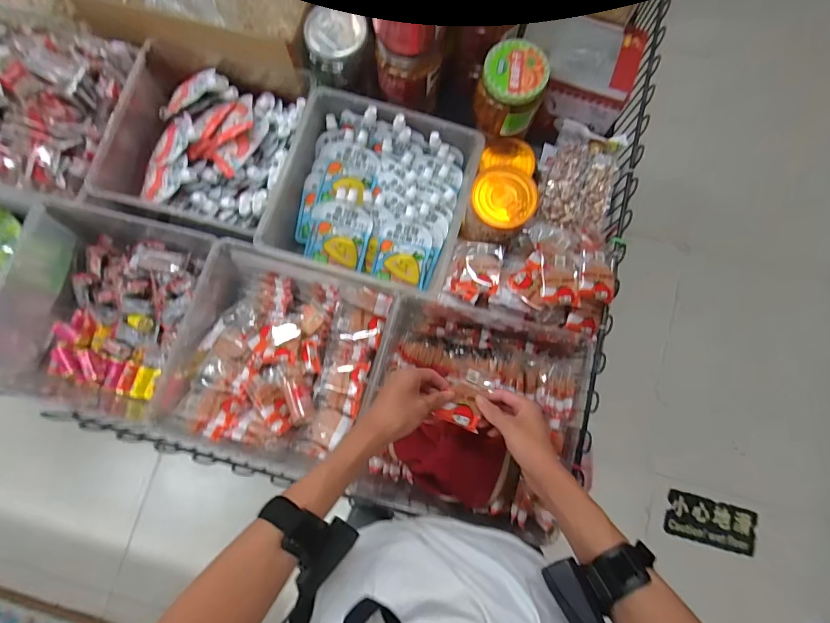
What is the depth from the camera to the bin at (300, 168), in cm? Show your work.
Edges: (282, 166), (464, 220)
Real size across the view ≈ 32.4 cm
Apparent size = sqrt((464 - 282)^2 + (220 - 166)^2) = 190 px
Focal length ≈ 410 px
Depth = focal length * real size / apparent size = 410 * 32.4 / 190 = 69.9 cm
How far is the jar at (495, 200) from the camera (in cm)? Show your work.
Edges: (468, 204), (538, 204)
Real size across the view ≈ 11.1 cm
Apparent size = 538 - 468 = 70 px
Depth = focal length * real size / apparent size = 410 * 11.1 / 70 = 65.0 cm
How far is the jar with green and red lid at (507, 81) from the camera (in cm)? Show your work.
Edges: (525, 39), (494, 137)
Real size across the view ≈ 16.9 cm
Apparent size = sqrt((525 - 494)^2 + (137 - 39)^2) = 103 px
Depth = focal length * real size / apparent size = 410 * 16.9 / 103 = 67.3 cm
